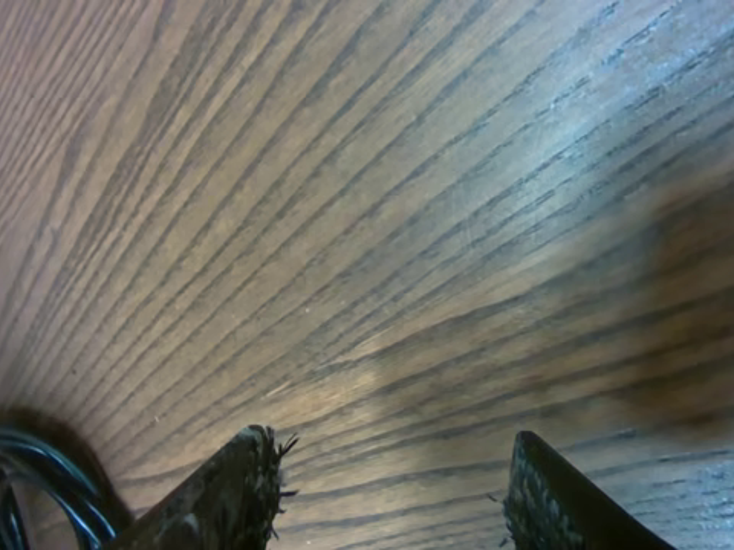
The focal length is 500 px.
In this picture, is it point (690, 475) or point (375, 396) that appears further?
point (375, 396)

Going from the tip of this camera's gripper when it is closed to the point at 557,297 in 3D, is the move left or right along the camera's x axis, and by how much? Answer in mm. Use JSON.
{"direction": "right", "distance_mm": 35}

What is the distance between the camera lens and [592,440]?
106 millimetres

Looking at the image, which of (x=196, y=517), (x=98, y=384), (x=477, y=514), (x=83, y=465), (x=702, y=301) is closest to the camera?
(x=196, y=517)

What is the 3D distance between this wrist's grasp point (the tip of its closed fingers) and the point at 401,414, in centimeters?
3.8

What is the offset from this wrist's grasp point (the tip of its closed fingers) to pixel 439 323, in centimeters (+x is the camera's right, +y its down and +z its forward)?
(1.2, -2.3, 2.6)

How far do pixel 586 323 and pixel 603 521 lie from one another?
50mm

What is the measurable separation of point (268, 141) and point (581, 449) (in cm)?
11.2

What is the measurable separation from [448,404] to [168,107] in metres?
0.123

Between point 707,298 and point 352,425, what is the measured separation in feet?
0.311

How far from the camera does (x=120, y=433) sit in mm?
211

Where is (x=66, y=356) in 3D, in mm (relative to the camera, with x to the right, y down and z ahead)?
(-130, 36, 223)

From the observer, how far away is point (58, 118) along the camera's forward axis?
0.630 feet

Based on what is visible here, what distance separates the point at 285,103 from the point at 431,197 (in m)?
0.050

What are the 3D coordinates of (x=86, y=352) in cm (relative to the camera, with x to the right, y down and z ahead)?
(-11.6, 3.2, 21.3)

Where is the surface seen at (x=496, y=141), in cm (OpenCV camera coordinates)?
(2.8, -2.9, 10.5)

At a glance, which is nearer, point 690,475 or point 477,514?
point 690,475

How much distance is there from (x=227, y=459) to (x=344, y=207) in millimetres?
71

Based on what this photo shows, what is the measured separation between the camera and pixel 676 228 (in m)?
0.090

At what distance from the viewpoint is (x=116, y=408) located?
209 mm

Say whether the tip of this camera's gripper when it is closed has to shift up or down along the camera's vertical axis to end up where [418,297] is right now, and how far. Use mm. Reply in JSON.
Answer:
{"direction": "up", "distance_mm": 29}

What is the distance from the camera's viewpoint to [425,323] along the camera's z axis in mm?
123

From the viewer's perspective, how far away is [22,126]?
0.207 m

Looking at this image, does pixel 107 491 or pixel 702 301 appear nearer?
pixel 702 301

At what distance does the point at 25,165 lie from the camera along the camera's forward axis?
21.2 centimetres

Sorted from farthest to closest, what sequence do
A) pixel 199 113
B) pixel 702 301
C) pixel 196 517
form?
pixel 199 113, pixel 702 301, pixel 196 517

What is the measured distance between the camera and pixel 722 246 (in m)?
0.086
